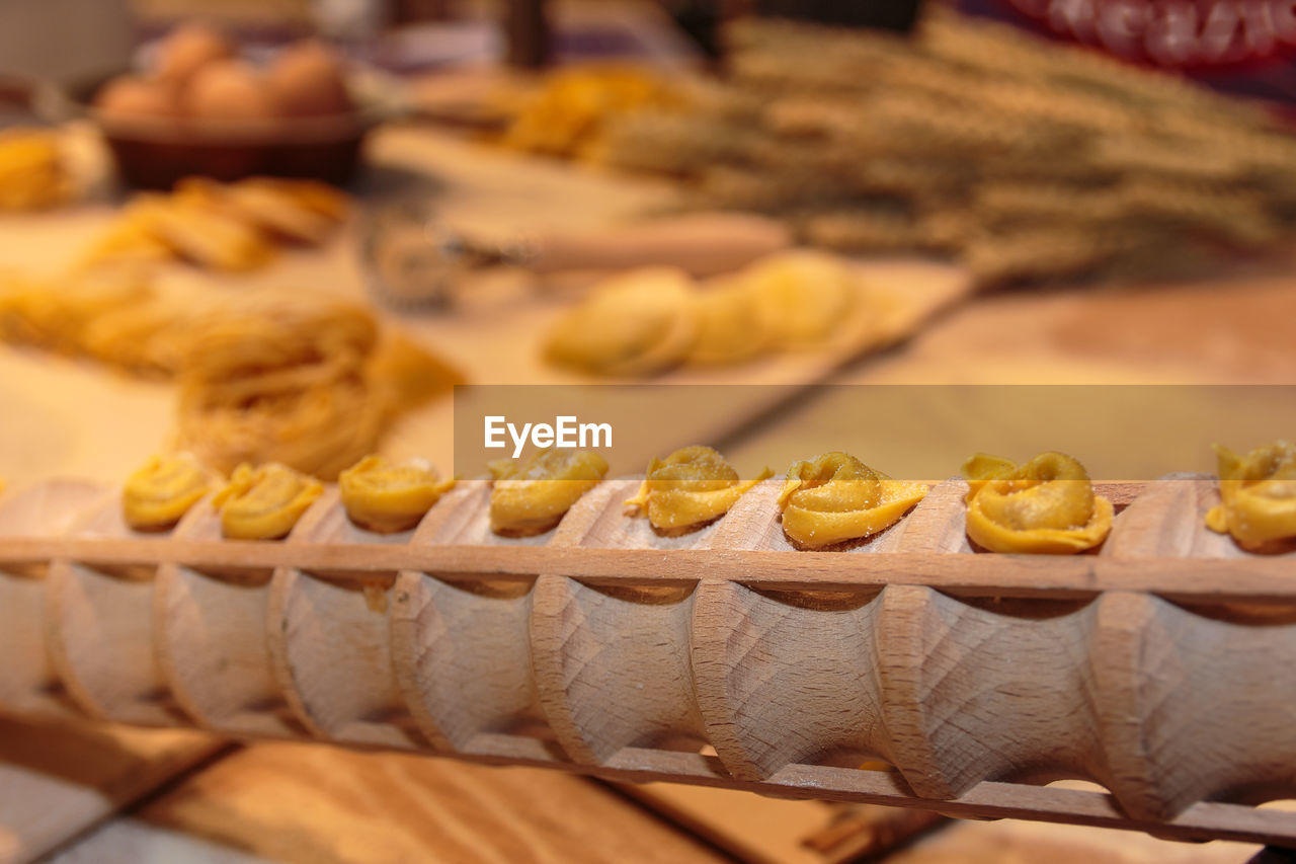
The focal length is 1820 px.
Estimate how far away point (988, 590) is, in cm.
46.9
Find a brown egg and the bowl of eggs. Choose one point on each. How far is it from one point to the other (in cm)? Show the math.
Brown egg: at (230, 93), depth ≈ 96.0 cm
Bowl of eggs: at (232, 111), depth ≈ 96.0 cm
Difference across the image ≈ 1.0 cm
Depth difference = 96.0 - 96.0 = 0.0 cm
Distance = √(difference across the image² + depth difference²) = √(1.0² + 0.0²) = 1.0 cm
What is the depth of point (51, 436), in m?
0.746
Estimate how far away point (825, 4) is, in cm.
103.2
